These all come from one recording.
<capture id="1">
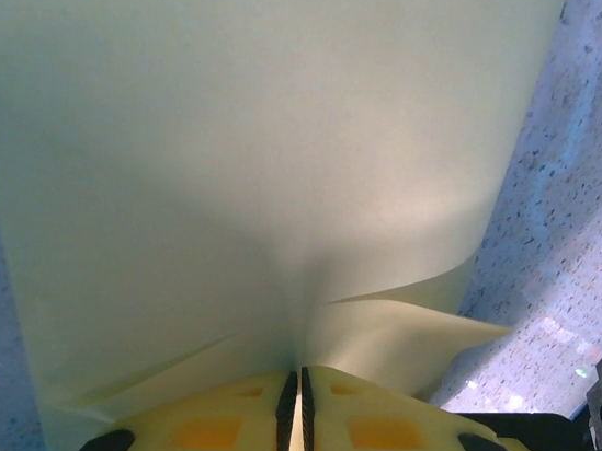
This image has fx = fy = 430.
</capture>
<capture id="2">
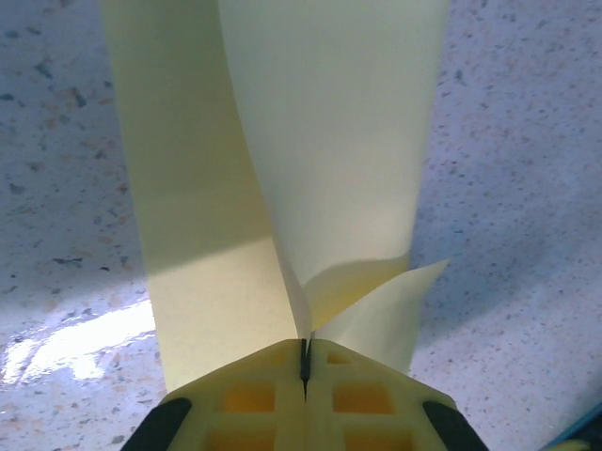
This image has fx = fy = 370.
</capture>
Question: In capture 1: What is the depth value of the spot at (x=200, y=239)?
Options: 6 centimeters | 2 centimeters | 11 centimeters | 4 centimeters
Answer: 6 centimeters

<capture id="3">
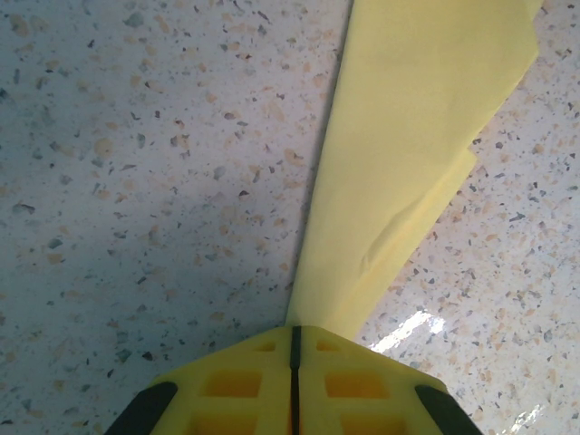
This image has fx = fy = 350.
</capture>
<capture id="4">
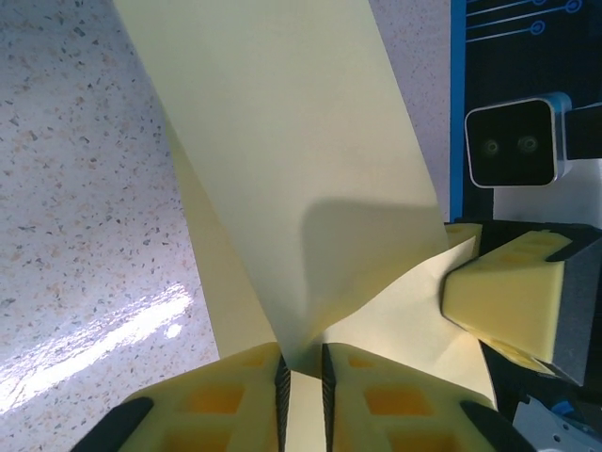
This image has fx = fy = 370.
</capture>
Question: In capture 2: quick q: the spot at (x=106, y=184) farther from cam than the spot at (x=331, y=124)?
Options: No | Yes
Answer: No

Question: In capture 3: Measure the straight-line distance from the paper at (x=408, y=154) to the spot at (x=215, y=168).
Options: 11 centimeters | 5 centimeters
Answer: 5 centimeters

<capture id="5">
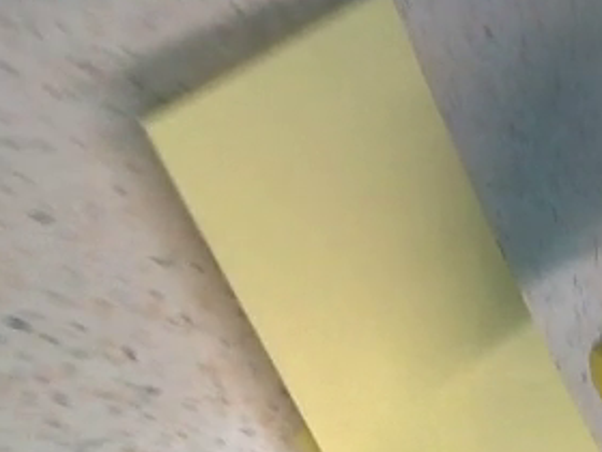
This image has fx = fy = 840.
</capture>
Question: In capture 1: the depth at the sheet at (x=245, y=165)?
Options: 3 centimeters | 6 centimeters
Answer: 6 centimeters

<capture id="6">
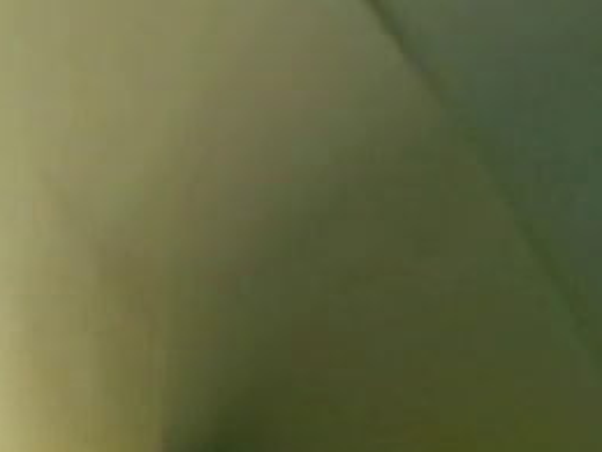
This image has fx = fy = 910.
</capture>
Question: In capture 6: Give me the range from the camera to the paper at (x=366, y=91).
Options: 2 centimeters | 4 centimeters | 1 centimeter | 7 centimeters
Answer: 7 centimeters

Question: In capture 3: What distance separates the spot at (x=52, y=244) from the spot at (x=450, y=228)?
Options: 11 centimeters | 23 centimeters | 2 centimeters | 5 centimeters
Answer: 11 centimeters

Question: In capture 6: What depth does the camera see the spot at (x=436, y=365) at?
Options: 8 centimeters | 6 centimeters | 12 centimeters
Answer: 8 centimeters

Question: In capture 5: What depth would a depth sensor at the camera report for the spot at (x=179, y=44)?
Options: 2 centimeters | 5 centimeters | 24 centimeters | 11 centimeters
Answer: 24 centimeters

